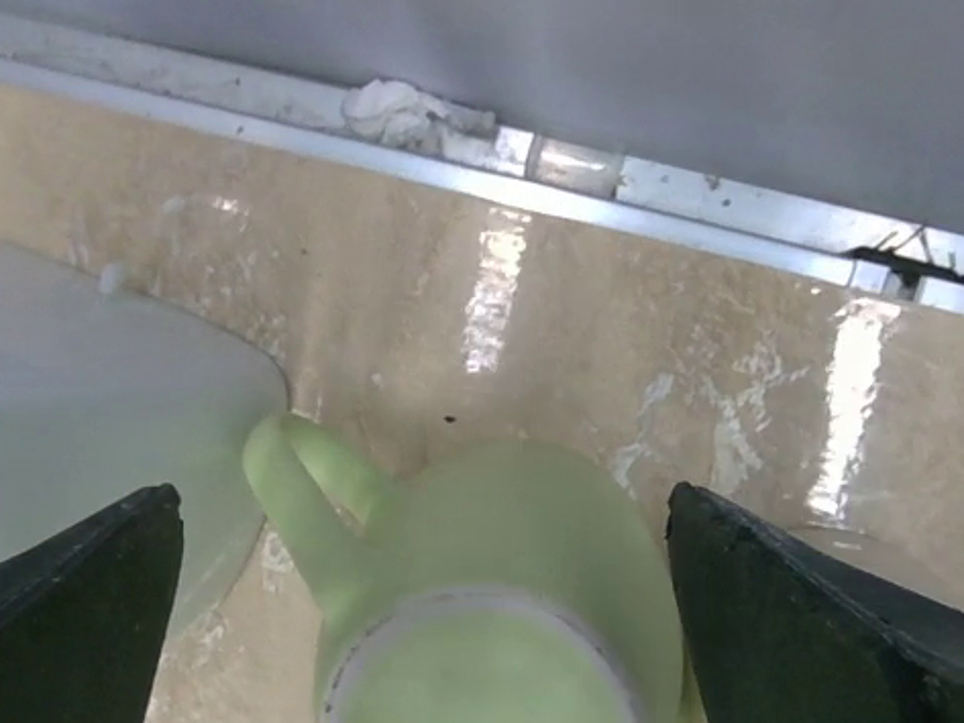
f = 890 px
left or right of the jaws: the pale green mug located at (496, 693)
Reply in plain English.
My answer: right.
